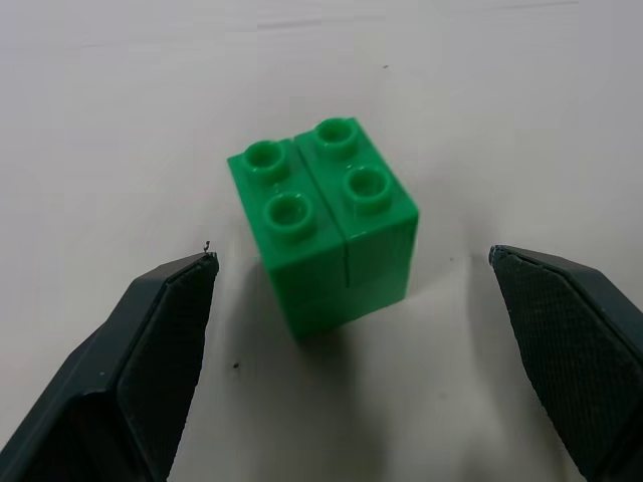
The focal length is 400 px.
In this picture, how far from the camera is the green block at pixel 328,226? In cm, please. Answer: 7.9 centimetres
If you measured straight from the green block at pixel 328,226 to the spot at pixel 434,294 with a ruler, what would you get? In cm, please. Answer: 4.2 centimetres
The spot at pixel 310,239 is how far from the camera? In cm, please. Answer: 7.7 centimetres
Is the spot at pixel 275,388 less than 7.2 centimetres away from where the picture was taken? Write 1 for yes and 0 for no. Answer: 0
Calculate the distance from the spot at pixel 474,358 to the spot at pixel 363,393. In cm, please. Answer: 2.8 centimetres
